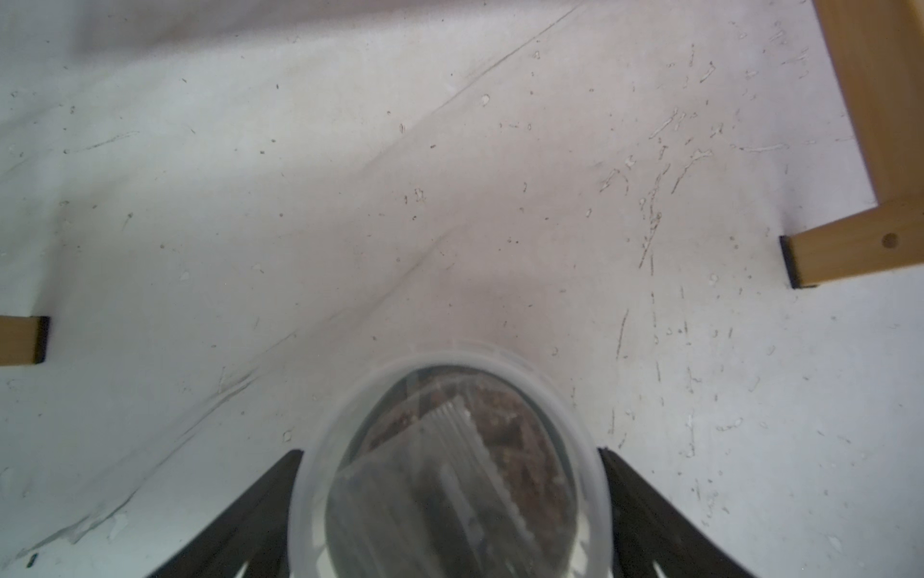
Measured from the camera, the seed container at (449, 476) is 73 mm away.
